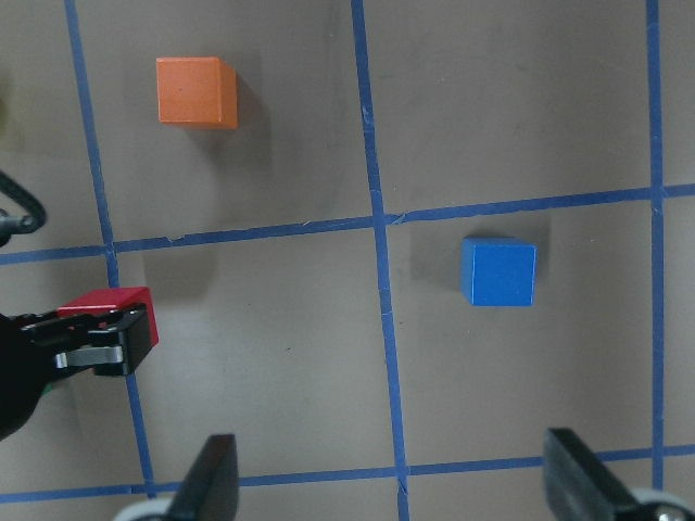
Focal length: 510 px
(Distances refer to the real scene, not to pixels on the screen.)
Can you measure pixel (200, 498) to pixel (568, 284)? roughly 0.403 m
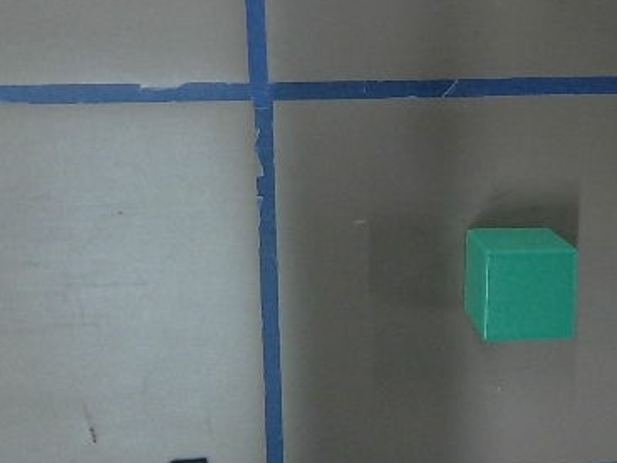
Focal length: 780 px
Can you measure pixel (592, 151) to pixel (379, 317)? roughly 0.154 m
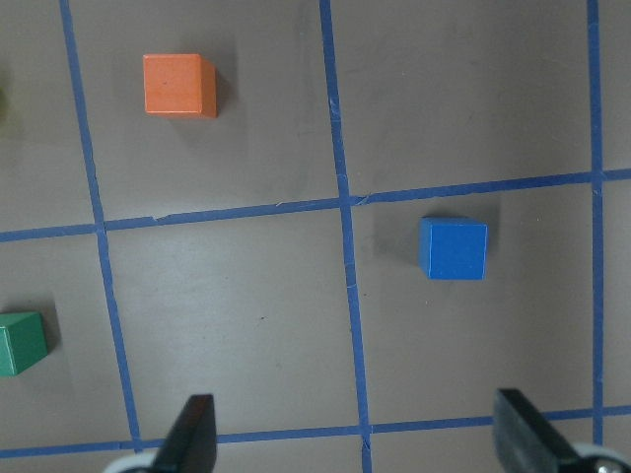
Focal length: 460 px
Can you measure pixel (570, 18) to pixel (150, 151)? roughly 0.407 m
